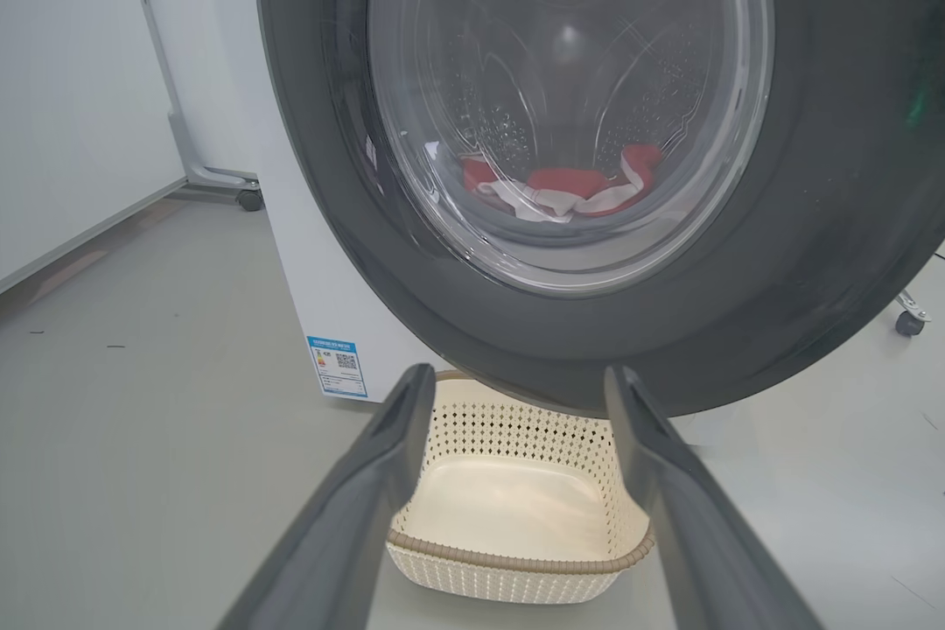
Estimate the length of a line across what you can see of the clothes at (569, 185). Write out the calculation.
Physical size ≈ 18.5 cm
Endpoints: (472, 191), (653, 180)
Apparent size = √((653 - 472)² + (191 - 180)²) = 181 px
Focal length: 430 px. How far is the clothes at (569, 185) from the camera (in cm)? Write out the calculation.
Depth = focal length · physical size / apparent size = 430 · 18.5 / 181 = 44.0 cm
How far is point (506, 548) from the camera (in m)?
0.498
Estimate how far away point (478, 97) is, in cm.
41.4
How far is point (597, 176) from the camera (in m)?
0.452
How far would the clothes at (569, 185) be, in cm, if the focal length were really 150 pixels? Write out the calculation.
Depth = focal length · physical size / apparent size = 150 · 18.5 / 181 = 15.3 cm
